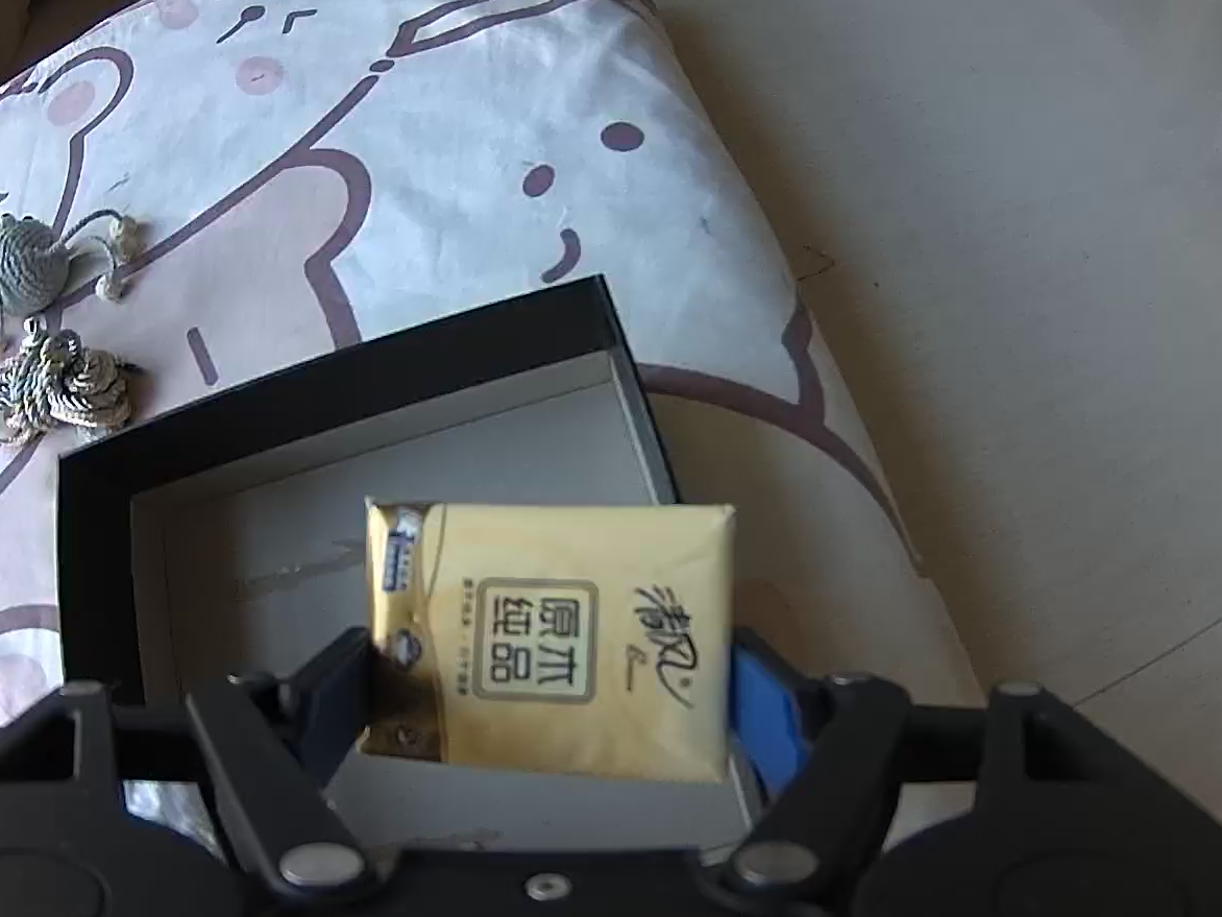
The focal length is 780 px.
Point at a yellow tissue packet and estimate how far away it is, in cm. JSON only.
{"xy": [536, 637], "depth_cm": 12.5}
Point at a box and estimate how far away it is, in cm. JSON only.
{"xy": [212, 529], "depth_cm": 27.8}
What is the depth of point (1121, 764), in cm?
6.2
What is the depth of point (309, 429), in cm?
25.6
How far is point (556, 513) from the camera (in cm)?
13.1
